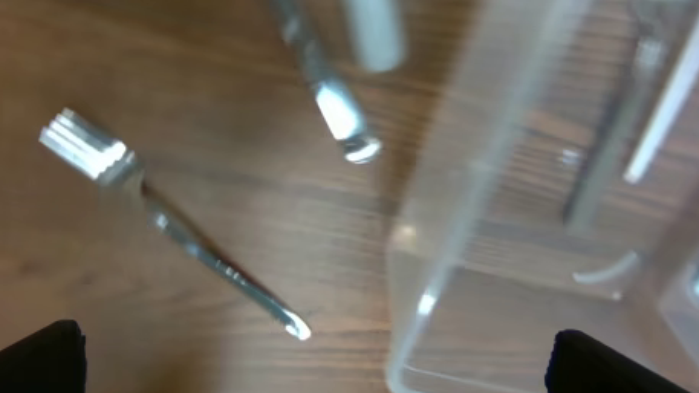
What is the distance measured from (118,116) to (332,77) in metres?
0.115

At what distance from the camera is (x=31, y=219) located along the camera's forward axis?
0.282 m

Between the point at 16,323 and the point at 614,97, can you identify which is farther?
the point at 16,323

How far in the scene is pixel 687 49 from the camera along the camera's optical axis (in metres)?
0.253

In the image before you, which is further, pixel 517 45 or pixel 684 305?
pixel 684 305

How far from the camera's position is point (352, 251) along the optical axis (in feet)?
1.005

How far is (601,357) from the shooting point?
0.084 metres

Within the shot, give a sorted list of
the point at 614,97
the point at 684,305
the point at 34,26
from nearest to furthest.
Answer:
the point at 34,26
the point at 614,97
the point at 684,305

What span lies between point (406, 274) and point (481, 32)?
0.152 metres

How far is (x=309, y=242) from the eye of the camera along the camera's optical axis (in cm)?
30.1

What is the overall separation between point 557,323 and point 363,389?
5.63 inches

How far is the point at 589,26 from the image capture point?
0.800ft

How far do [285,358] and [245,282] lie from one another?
0.072 meters

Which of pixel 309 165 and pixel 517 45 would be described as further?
pixel 309 165

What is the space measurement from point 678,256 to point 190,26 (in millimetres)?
318

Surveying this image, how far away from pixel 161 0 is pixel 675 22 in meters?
0.248

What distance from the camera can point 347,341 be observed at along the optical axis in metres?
0.345

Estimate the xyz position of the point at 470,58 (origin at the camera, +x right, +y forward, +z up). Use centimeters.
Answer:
(6.0, 24.9, 6.9)

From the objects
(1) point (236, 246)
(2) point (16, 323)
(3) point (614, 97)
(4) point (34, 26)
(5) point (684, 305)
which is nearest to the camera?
(4) point (34, 26)

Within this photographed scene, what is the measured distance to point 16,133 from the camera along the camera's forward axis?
0.254 m

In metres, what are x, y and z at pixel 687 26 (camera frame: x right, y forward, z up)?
(0.165, 0.247, 0.083)

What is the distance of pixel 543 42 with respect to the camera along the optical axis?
0.809ft

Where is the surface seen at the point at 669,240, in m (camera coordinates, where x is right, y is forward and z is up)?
(0.194, 0.315, -0.027)
